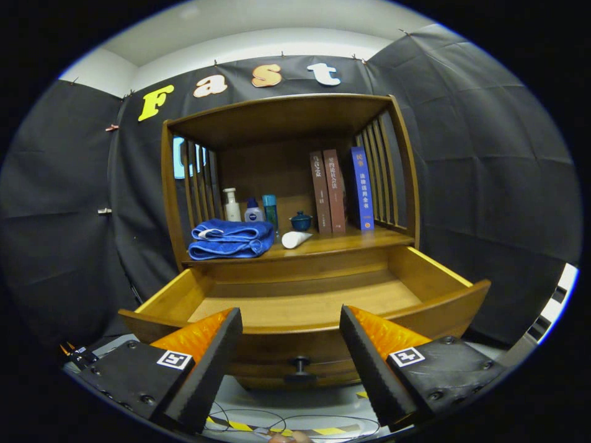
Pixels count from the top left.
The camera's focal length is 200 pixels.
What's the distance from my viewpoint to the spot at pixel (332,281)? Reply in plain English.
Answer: The distance between the lens and the spot at pixel (332,281) is 47.3 cm.
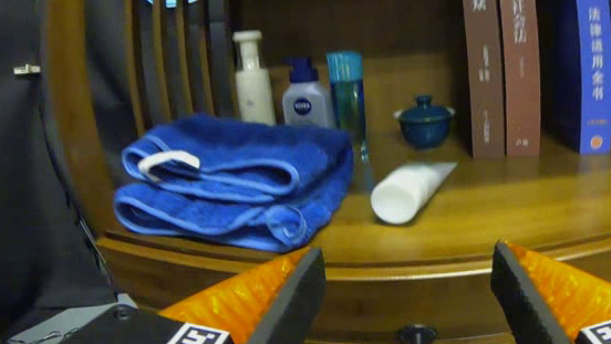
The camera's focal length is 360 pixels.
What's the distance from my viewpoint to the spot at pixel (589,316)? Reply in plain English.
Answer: The distance between the lens and the spot at pixel (589,316) is 7.0 cm.
